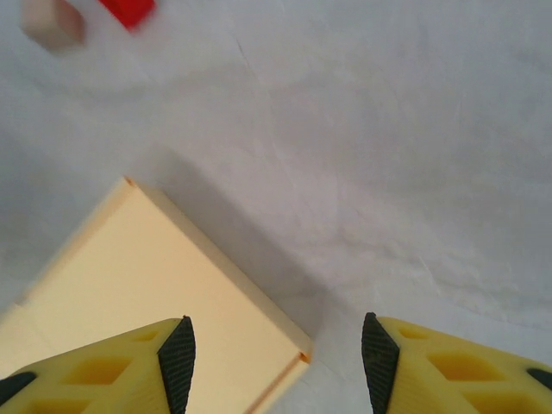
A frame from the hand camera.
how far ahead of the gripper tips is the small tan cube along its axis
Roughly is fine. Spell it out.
Two hundred sixteen millimetres

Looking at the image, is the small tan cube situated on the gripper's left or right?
Left

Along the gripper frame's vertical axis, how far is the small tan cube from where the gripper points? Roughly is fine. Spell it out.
Up: eighty-six millimetres

